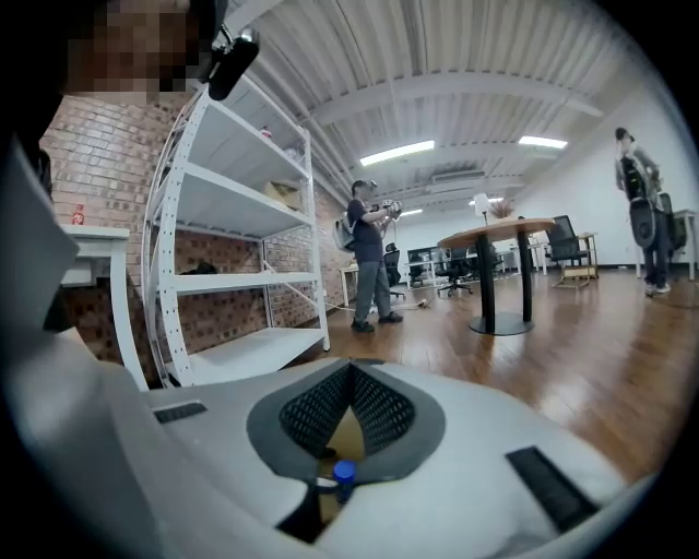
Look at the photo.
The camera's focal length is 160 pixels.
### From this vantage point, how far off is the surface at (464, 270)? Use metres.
Roughly 2.6 m.

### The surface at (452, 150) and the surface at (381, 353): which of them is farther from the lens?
the surface at (452, 150)

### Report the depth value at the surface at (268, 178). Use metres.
Looks like 1.1 m.

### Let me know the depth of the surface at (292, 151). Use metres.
Around 1.1 m.

